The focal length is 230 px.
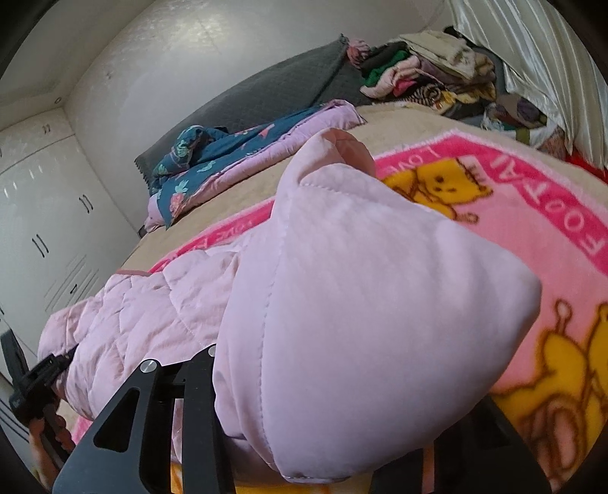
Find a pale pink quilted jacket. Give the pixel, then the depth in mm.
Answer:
(361, 285), 56 mm

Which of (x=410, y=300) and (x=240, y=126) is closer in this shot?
(x=410, y=300)

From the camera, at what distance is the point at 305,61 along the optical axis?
1.385 metres

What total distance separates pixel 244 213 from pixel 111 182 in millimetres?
2554

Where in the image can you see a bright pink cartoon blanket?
(551,266)

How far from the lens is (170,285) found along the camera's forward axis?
21.8cm

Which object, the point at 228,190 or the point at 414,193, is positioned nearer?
the point at 414,193

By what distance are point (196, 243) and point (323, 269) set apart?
0.617 metres

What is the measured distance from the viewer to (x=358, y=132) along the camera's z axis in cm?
84.9

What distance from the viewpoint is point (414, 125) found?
2.113 feet

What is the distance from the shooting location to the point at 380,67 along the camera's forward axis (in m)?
1.089

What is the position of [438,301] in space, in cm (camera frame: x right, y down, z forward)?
(3.3, 1.3, 4.9)

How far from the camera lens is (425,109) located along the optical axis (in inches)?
40.01

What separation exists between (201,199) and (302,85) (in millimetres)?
1170

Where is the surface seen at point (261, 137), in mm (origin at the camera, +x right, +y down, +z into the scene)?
(-214, -583, 1105)

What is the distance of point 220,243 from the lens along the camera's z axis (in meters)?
0.525

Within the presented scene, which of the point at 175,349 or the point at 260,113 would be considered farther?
the point at 260,113

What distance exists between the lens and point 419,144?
474 millimetres

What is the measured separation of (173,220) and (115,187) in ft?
5.711
